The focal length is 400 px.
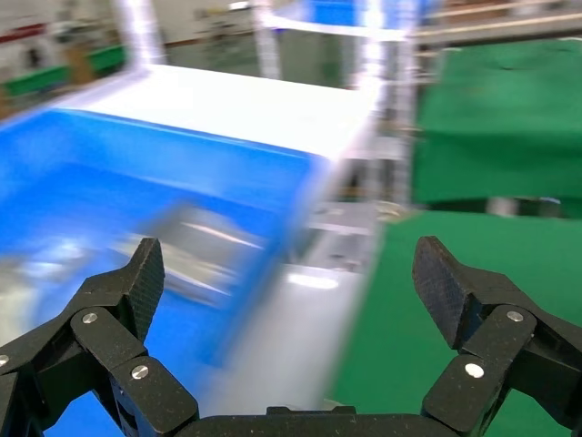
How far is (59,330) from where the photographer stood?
0.322 feet

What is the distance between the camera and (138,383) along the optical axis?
8.1cm

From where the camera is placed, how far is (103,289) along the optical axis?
0.12 m

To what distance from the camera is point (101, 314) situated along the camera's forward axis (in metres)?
0.10

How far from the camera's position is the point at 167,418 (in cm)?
7.4

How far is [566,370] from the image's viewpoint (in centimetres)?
10.0
